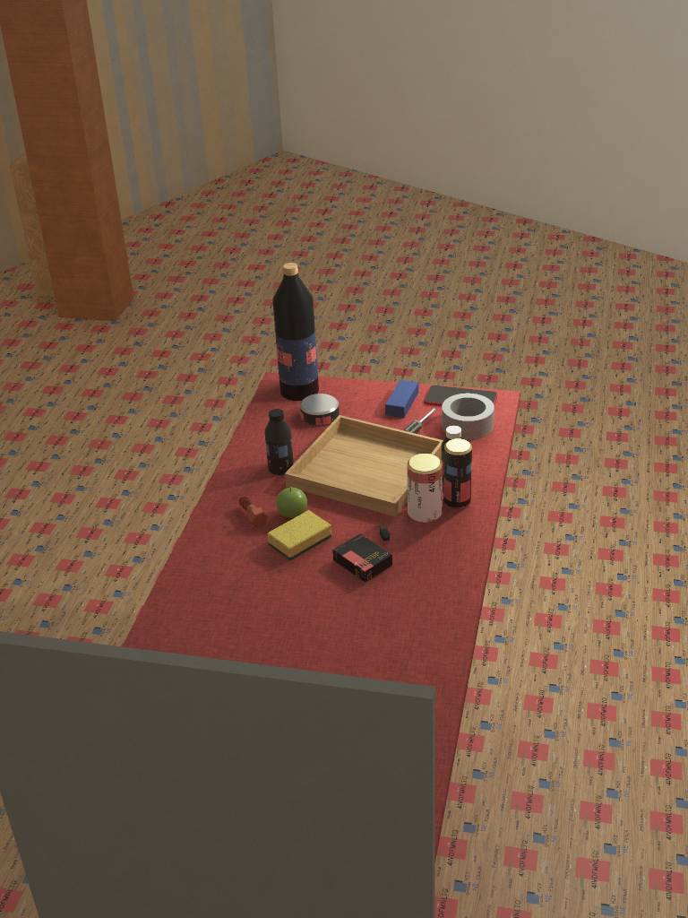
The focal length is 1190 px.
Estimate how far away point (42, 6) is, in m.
4.027
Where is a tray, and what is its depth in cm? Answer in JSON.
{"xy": [360, 464], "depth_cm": 245.7}
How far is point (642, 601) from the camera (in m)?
3.229
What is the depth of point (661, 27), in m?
4.519
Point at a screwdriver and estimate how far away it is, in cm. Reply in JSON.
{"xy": [417, 424], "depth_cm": 254.0}
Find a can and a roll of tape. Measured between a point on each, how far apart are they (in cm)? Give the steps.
Can: pixel (424, 488), depth ≈ 224.1 cm
Roll of tape: pixel (472, 409), depth ≈ 258.3 cm
Gap across the image ≈ 20.7 cm
Depth gap = 258.3 − 224.1 = 34.2 cm
Distance = √(gap across the image² + depth gap²) = √(20.7² + 34.2²) = 40.0 cm
